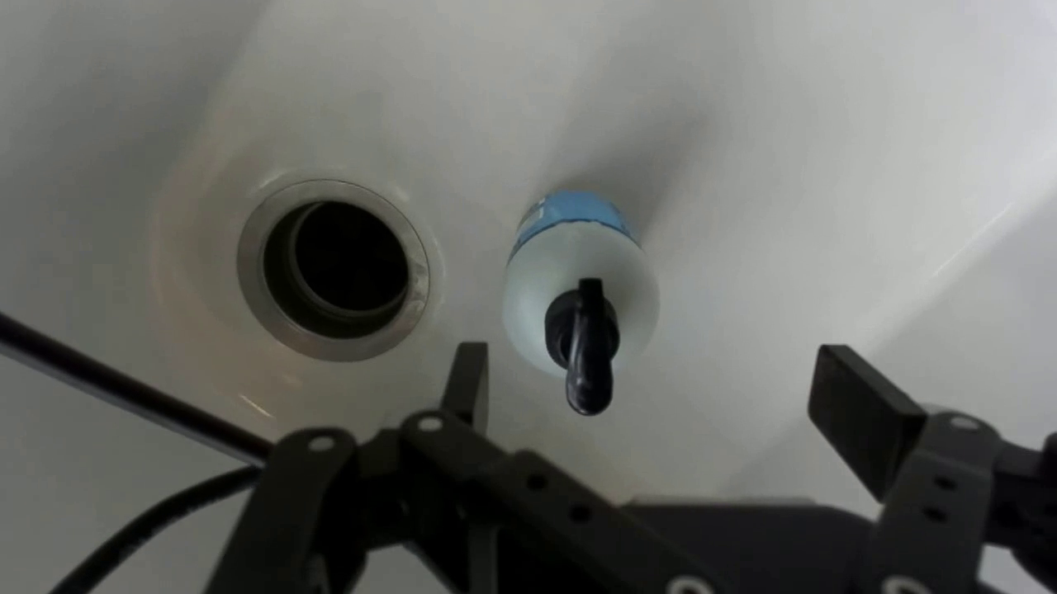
The round drain at (332, 254) is roughly 12 centimeters across.
From where the picture was taken, the round drain at (332, 254) is about 37 centimeters away.
